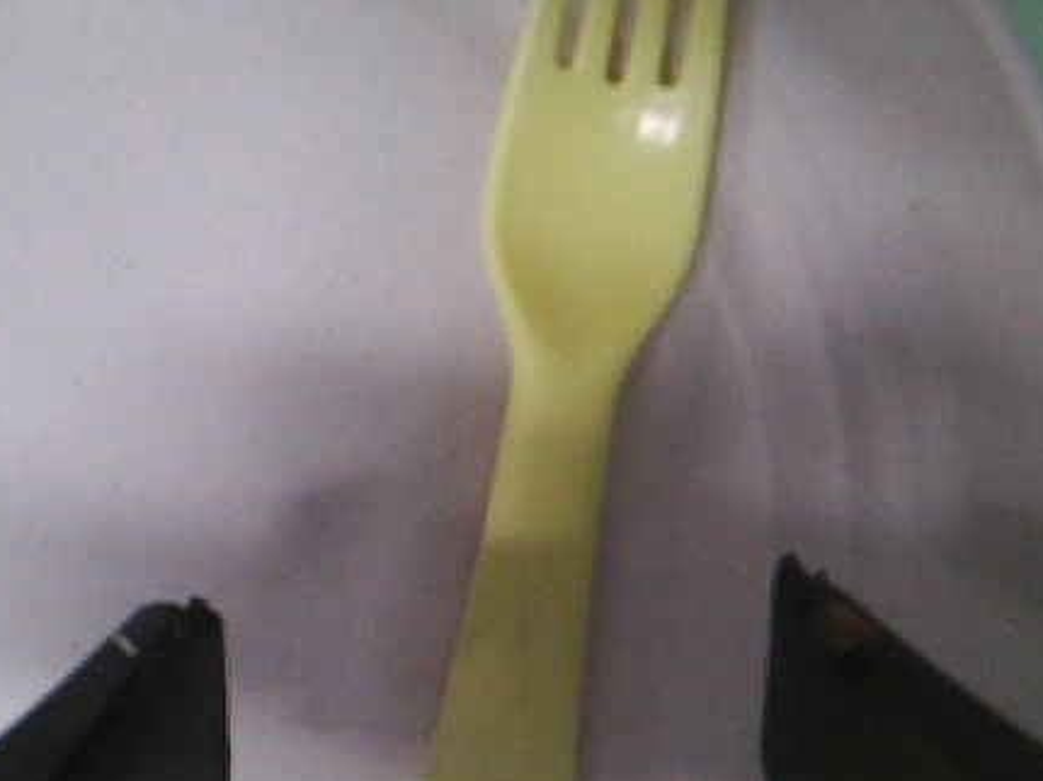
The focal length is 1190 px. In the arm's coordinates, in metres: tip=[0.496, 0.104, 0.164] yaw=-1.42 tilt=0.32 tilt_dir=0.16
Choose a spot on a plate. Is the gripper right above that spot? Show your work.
Plate: at (112, 318)
Where the gripper would land: (497, 619)
Offset right in the image ≈ -0.045 m
Offset up in the image ≈ 0.036 m
Image right, in the arm's axes = (cos(yaw), sin(yaw)) = (cos(-1.42), sin(-1.42)) = (0.150, -0.989)
Image up, in the arm's axes = (-sin(yaw), cos(yaw)) = (0.989, 0.150)
Move = offset right * image right + offset up * image up = -0.045 * (0.150, -0.989) + 0.036 * (0.989, 0.150) = (0.029, 0.050) m
New position = tip + move = (0.496, 0.104) + (0.029, 0.050) = (0.525, 0.154) m
Distance to move = sqrt(0.029^2 + 0.050^2) = 0.058 m
Lined up (within 0.02 m)? 0.058 >= 0.02, so no
